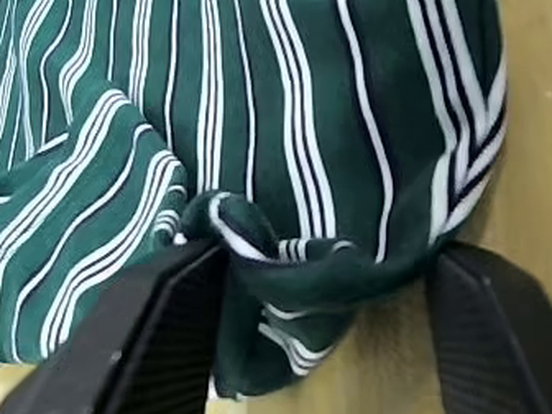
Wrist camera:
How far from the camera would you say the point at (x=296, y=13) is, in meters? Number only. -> 0.128
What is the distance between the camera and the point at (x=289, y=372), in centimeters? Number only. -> 11.4
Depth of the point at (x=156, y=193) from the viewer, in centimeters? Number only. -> 14.3
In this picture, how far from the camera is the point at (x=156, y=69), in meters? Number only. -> 0.182
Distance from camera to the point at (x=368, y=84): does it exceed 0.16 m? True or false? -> False
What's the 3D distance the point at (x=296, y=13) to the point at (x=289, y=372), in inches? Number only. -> 3.5
